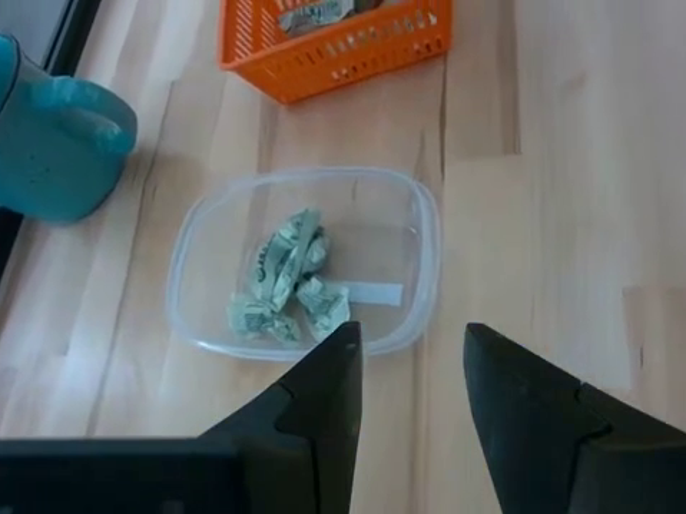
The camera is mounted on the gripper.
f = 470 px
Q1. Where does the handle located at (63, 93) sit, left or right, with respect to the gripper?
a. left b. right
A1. a. left

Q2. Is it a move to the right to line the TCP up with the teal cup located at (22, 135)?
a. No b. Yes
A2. a. No

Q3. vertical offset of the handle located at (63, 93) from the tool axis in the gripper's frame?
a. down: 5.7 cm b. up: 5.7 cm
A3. b. up: 5.7 cm

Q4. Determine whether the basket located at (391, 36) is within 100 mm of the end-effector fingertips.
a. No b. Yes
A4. a. No

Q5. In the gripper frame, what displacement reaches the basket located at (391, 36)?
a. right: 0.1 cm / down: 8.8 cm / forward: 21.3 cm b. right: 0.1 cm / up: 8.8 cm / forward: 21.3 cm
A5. b. right: 0.1 cm / up: 8.8 cm / forward: 21.3 cm

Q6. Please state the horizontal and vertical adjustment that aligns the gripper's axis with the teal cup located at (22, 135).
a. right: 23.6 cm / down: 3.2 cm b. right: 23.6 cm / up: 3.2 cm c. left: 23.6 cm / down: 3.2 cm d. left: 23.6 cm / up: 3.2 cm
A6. d. left: 23.6 cm / up: 3.2 cm

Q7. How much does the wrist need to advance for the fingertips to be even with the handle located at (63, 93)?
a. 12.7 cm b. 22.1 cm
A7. b. 22.1 cm

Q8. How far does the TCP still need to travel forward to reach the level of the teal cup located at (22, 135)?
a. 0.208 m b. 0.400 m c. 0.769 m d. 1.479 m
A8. a. 0.208 m

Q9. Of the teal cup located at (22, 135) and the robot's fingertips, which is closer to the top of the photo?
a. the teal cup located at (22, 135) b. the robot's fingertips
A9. a. the teal cup located at (22, 135)

